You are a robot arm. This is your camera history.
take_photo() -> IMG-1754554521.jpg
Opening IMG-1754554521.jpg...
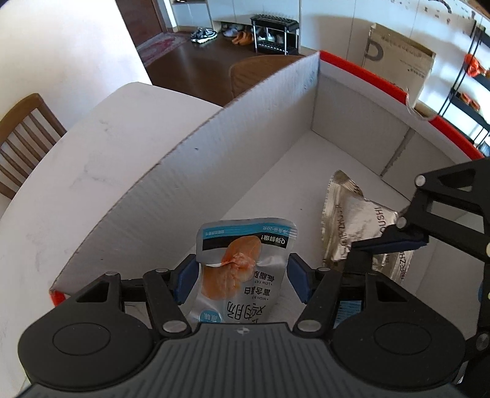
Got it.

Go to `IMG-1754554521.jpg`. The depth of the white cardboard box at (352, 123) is 19.9 cm.
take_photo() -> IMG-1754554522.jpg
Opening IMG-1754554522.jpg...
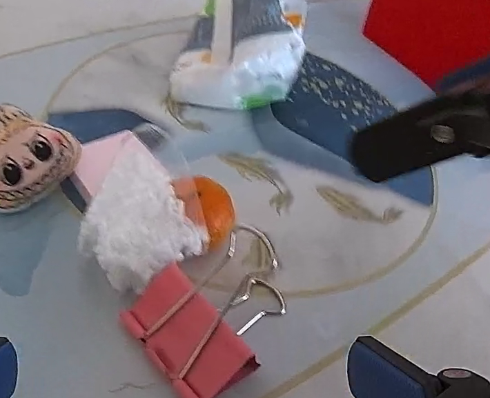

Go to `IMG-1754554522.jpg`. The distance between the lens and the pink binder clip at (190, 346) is 19.0 cm.
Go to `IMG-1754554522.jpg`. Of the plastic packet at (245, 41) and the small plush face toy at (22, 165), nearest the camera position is the small plush face toy.
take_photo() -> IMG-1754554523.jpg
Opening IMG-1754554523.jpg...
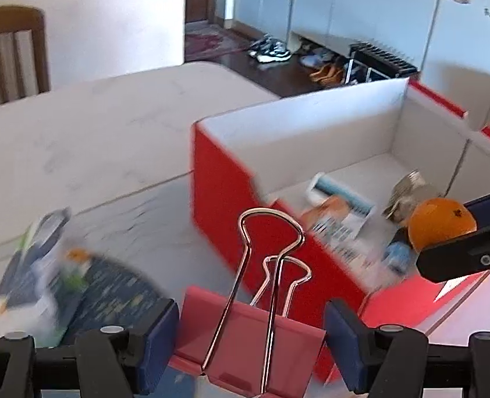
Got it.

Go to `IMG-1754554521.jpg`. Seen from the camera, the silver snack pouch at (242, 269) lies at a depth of 14.4 cm.
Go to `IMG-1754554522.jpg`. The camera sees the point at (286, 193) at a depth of 28.5 cm.
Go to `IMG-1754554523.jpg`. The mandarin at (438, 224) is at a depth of 19.1 cm.
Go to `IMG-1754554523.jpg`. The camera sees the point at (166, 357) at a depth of 12.9 cm.
